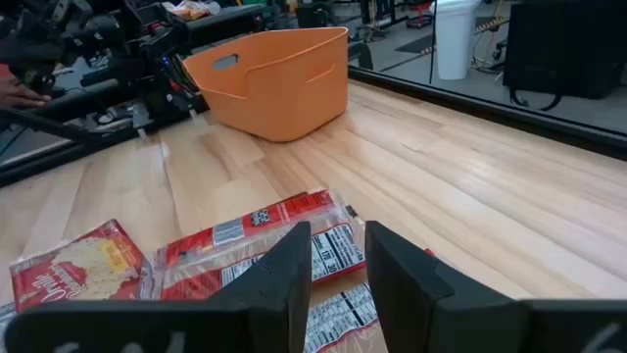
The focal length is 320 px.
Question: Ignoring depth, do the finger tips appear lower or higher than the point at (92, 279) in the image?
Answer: The finger tips are higher in the image.

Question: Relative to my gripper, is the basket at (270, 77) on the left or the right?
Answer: I'm going with left.

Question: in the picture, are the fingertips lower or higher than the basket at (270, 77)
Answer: The fingertips are lower in the picture.

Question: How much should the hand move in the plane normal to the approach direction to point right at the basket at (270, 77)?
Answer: It's 0.063 meters left and 0.033 meters up.

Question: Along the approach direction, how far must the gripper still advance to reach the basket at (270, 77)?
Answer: Looks like 0.340 meters.

